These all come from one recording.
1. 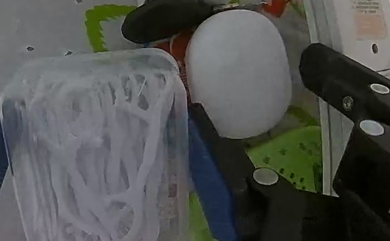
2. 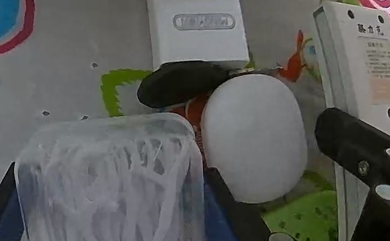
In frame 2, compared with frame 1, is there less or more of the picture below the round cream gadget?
less
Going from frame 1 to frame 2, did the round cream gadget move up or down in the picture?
down
